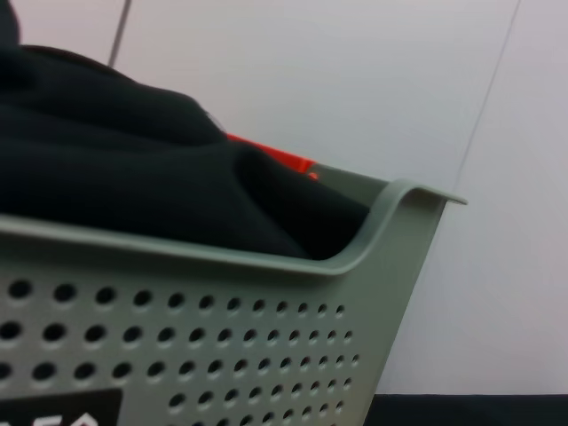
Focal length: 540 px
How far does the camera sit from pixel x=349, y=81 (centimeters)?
49.3
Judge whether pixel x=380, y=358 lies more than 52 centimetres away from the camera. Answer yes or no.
No
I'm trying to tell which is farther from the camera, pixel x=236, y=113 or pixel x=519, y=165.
pixel x=519, y=165
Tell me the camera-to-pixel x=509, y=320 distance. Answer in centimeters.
67.4
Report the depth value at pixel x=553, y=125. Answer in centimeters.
63.4
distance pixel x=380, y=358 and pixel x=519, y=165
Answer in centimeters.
46.8
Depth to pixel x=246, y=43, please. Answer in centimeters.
43.9
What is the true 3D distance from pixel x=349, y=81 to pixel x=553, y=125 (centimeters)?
29.1
